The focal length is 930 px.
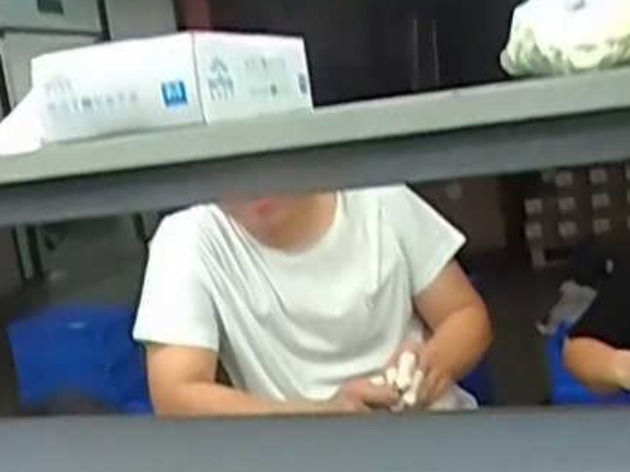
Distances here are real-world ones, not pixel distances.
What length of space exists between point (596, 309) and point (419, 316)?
0.308 m

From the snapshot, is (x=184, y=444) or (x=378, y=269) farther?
(x=378, y=269)

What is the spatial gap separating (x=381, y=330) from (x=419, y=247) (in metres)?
0.142

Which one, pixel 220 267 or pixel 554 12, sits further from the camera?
pixel 220 267

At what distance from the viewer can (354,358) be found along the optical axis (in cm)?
140.0

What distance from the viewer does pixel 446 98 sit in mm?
520

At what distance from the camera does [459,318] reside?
4.689ft

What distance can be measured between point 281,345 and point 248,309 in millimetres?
73

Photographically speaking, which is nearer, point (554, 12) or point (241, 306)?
point (554, 12)

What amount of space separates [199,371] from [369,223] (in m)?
0.330

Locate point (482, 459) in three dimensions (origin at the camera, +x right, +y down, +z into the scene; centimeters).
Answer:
(12.8, 17.1, 70.6)

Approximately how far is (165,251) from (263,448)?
65.8 cm

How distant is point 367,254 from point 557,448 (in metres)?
0.749

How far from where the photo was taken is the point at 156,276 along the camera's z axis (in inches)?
53.88

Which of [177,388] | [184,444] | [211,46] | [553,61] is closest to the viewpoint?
[553,61]

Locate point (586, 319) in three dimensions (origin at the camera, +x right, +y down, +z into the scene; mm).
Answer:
(466, 144, 1577)

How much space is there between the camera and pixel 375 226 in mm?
1399

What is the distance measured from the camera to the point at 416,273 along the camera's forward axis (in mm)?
1436

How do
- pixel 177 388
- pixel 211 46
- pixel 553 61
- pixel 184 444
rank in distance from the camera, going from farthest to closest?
1. pixel 177 388
2. pixel 184 444
3. pixel 211 46
4. pixel 553 61

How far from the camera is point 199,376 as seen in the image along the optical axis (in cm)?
130.5

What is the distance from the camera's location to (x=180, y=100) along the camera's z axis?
0.620 m

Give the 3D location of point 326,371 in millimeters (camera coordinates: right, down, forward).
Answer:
(17, 204, 1399)

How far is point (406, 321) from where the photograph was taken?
1448mm
